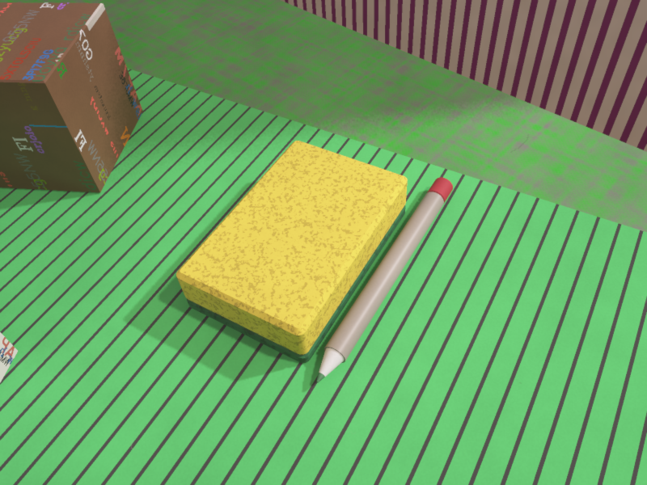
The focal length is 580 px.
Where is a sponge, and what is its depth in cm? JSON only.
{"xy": [295, 248], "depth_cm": 24.3}
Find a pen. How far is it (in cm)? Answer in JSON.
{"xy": [383, 278], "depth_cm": 24.9}
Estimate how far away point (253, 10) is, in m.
0.424
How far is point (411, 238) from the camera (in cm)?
26.3
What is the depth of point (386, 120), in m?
0.333
